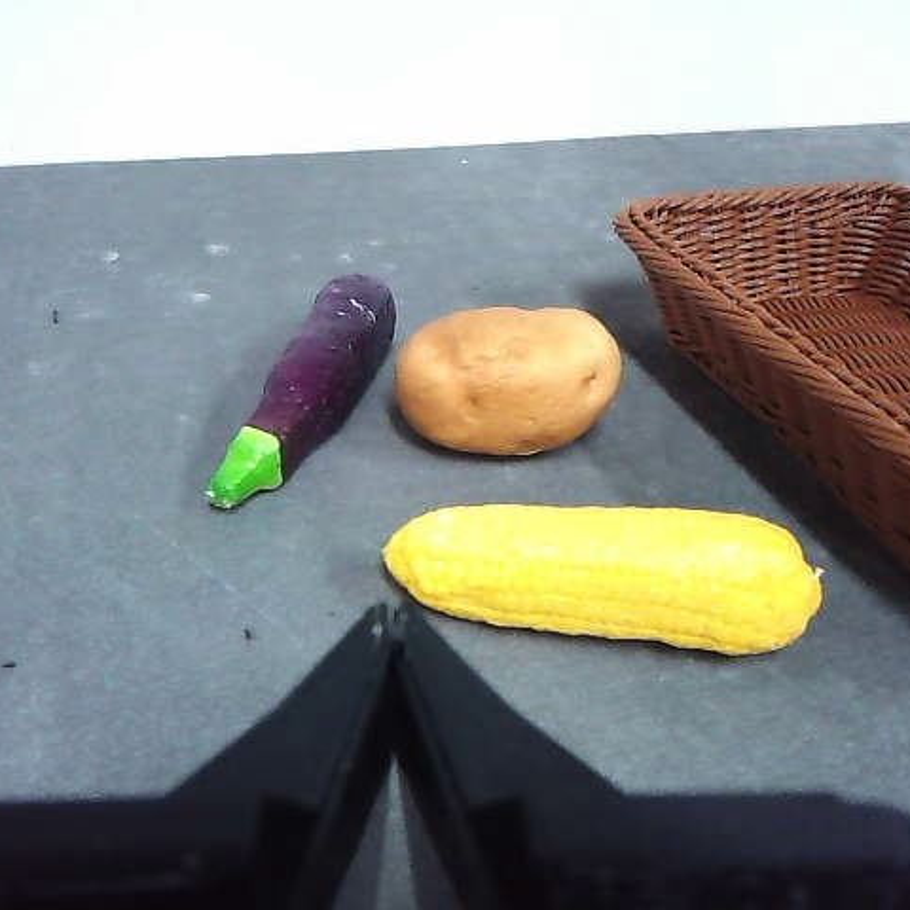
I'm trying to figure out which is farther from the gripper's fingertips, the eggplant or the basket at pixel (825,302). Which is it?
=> The basket
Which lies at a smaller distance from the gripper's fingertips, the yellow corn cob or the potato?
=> The yellow corn cob
